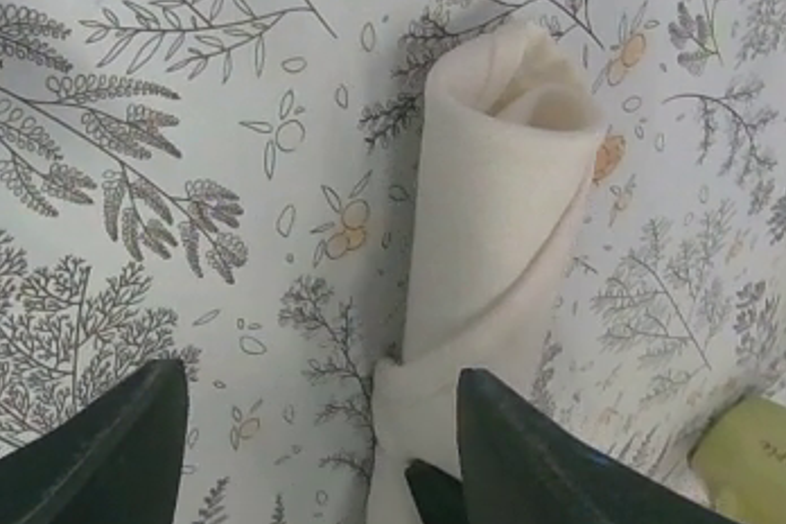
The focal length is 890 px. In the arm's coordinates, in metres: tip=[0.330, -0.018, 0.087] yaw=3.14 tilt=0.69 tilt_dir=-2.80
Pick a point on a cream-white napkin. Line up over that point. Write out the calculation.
Cream-white napkin: at (531, 206)
Where the gripper would land: (126, 204)
Offset right in the picture: about 0.085 m
Offset up in the picture: about -0.014 m
Picture right, in the arm's axes = (cos(yaw), sin(yaw)) = (cos(3.14), sin(3.14)) = (-1.000, 0.002)
Picture up, in the arm's axes = (-sin(yaw), cos(yaw)) = (-0.002, -1.000)
Move = offset right * picture right + offset up * picture up = 0.085 * (-1.000, 0.002) + (-0.014) * (-0.002, -1.000) = (-0.085, 0.014) m
New position = tip + move = (0.330, -0.018) + (-0.085, 0.014) = (0.245, -0.004) m
Distance to move = sqrt((-0.085)^2 + 0.014^2) = 0.086 m
Already lined up (within 0.02 m)? 0.086 >= 0.02, so no
